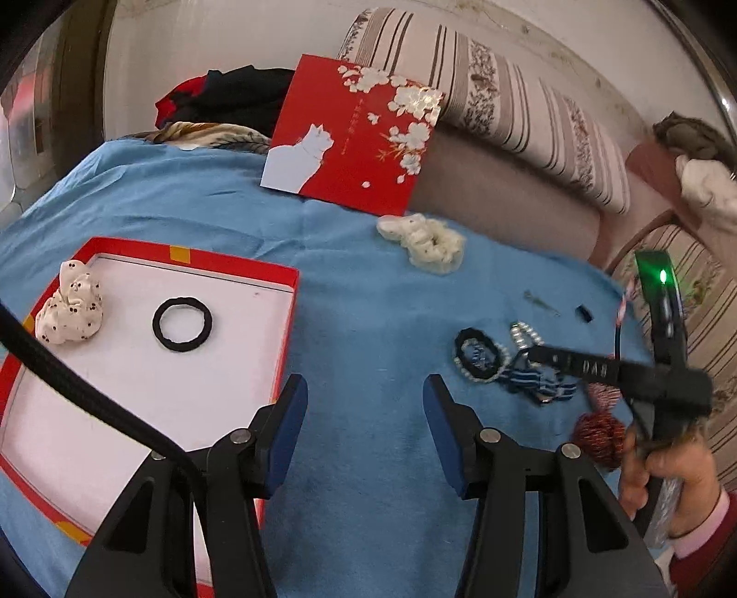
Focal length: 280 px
More than 0.4 m between the camera and pixel (566, 415)? Answer in JSON.
=> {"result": false}
depth from camera for pixel (426, 78)
Answer in m. Answer in JSON.
=> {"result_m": 0.346}
What's the spatial distance between pixel (426, 78) and pixel (553, 151) in m? Answer in JSON.
=> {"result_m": 0.277}
how far away is pixel (553, 151) from the camera in this shot
Answer in m. Answer in JSON.
=> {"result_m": 0.395}
Is pixel (299, 542) or is pixel (477, 233) the farther one from the camera? Answer in JSON.
=> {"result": "pixel (477, 233)"}
